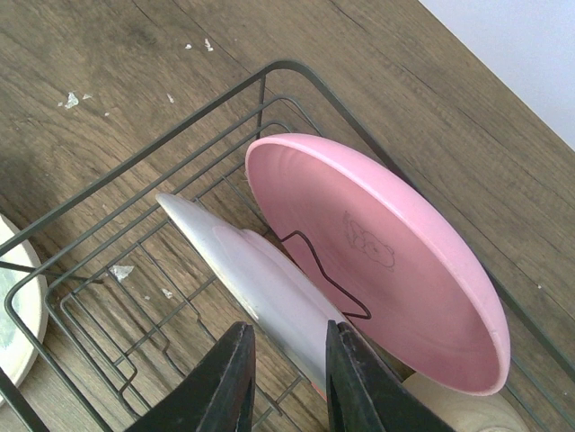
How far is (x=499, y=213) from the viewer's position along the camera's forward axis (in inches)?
14.83

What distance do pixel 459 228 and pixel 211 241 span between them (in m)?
0.303

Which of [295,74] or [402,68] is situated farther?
[402,68]

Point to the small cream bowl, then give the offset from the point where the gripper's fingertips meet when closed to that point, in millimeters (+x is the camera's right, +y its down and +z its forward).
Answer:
(454, 409), offset (120, 106, 156)

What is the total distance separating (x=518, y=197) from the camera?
0.385 meters

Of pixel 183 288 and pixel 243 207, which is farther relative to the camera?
pixel 243 207

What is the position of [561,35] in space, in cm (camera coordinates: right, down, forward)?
(27.3, -17.8, 34.4)

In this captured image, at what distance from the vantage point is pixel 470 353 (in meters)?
0.198

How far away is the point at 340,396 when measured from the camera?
0.076m

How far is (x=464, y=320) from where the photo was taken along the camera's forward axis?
0.635 ft

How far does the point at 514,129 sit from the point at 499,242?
0.456 ft

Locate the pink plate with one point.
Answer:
(386, 243)

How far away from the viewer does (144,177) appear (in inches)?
12.40

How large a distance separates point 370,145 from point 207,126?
171 mm

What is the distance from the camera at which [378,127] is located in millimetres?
371

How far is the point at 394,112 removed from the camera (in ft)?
1.241

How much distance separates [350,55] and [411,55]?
0.075m

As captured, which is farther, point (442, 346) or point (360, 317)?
point (360, 317)

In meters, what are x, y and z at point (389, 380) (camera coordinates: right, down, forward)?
(0.018, 0.029, 0.062)
